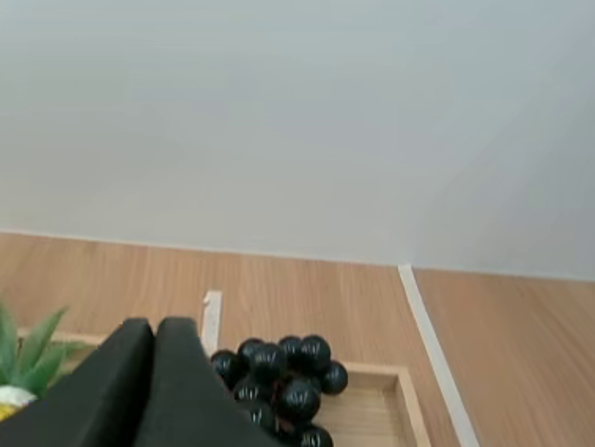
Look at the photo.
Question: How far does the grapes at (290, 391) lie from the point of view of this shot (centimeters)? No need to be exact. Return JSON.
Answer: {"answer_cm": 32}

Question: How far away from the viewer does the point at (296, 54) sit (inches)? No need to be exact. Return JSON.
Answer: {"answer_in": 18}

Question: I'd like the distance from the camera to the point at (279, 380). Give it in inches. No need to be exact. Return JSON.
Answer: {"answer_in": 14}

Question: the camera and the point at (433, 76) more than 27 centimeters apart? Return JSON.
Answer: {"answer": true}

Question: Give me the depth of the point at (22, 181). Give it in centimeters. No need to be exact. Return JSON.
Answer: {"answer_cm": 49}

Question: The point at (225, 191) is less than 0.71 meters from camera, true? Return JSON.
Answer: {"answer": true}

